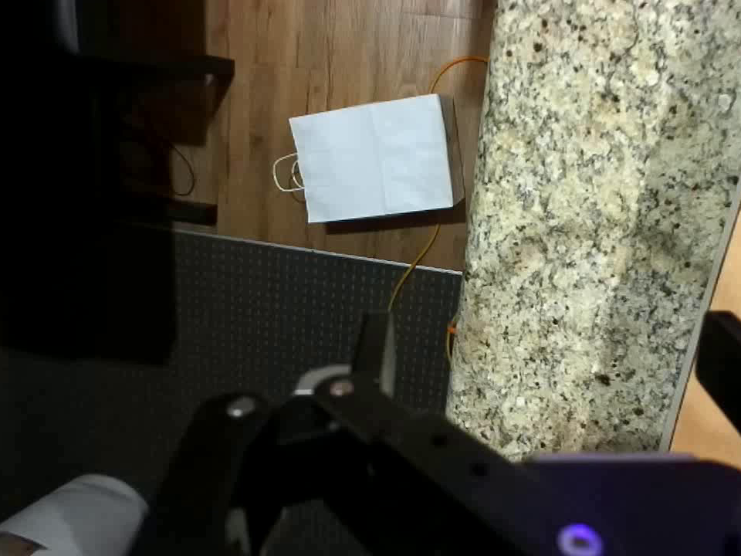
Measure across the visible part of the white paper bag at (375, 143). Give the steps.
Physical size: about 22.8 cm
Endpoints: (370, 104), (385, 214)
Size in the image = sqrt((385 - 370)^2 + (214 - 104)^2) = 111 px
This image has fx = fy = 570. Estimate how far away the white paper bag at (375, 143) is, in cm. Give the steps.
Distance from the camera = focal length * physical size / size in the image = 570 * 22.8 / 111 = 117.1 cm
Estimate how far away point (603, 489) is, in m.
0.09
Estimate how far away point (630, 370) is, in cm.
47.9
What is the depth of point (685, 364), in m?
0.47
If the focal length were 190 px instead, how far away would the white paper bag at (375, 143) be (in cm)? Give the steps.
Distance from the camera = focal length * physical size / size in the image = 190 * 22.8 / 111 = 39.0 cm
